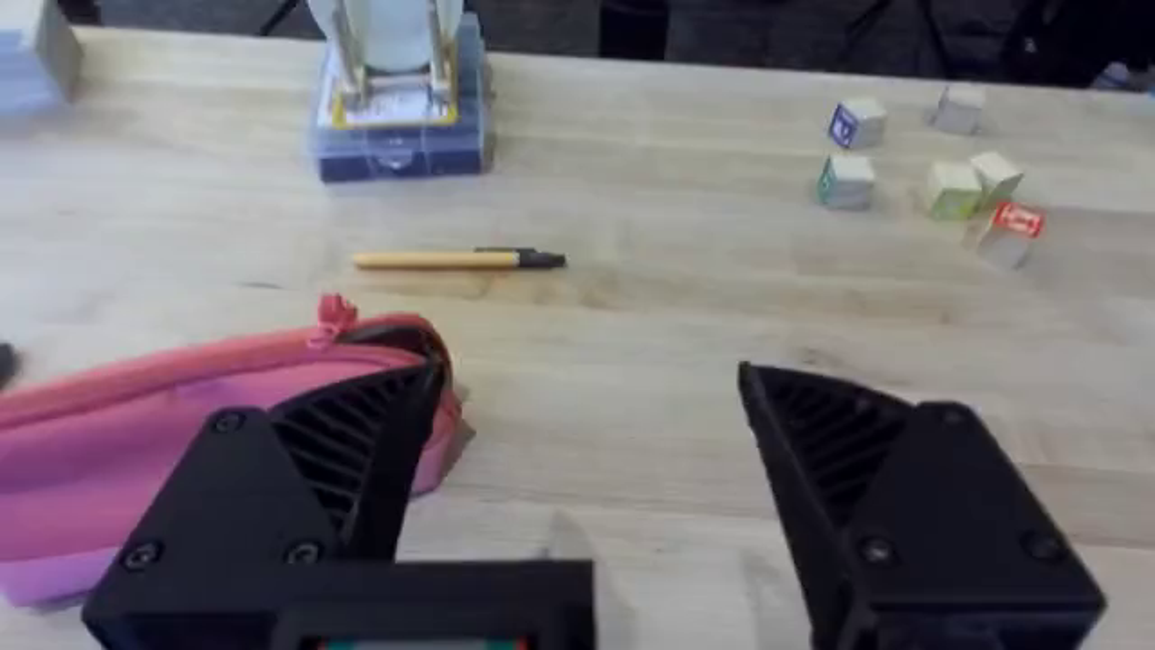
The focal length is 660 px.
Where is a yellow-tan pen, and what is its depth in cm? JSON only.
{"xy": [457, 259], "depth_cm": 45.4}
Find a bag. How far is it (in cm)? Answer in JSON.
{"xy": [147, 434], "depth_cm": 28.8}
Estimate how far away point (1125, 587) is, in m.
0.34
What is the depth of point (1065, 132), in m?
0.58
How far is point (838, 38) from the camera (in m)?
2.47
